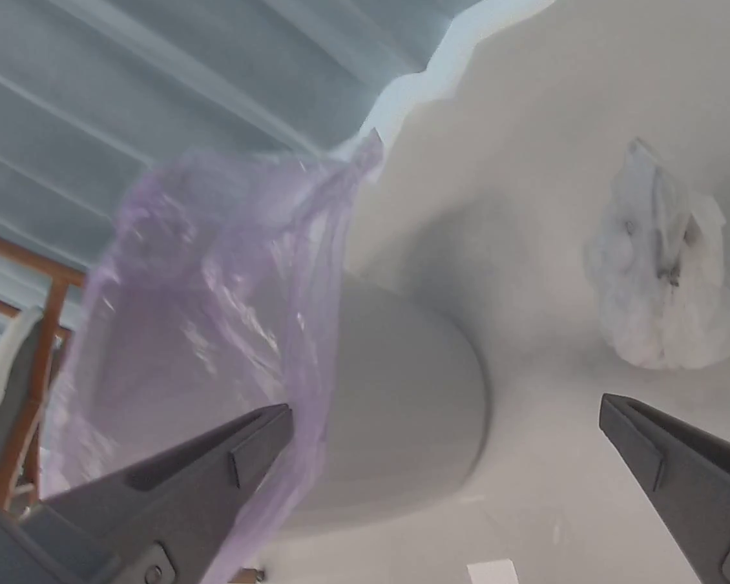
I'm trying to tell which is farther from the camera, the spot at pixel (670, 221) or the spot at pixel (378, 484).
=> the spot at pixel (378, 484)
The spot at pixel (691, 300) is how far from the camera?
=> about 4 inches
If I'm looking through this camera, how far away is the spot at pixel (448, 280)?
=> about 12 inches
